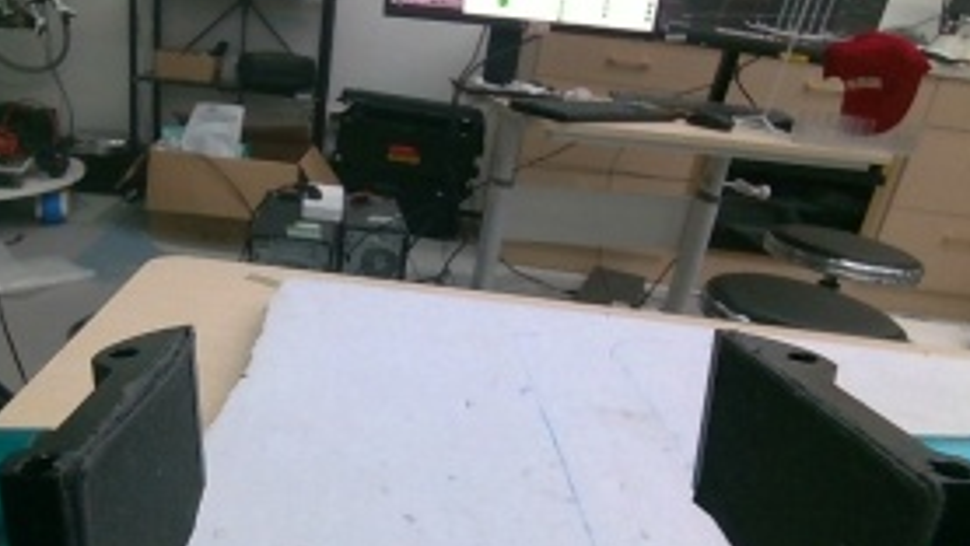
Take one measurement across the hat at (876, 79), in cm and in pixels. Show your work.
Physical size ~ 20.5 cm
Edges: (825, 53), (912, 97)
Size in the image = sqrt((912 - 825)**2 + (97 - 53)**2) = 97 px
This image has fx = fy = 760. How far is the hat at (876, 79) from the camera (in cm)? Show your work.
Depth = focal length * physical size / size in the image = 760 * 20.5 / 97 = 160.6 cm
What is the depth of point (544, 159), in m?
2.758
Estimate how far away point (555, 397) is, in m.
0.348
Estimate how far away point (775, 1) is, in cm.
176.7
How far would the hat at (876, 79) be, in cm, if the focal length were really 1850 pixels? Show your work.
Depth = focal length * physical size / size in the image = 1850 * 20.5 / 97 = 391.0 cm
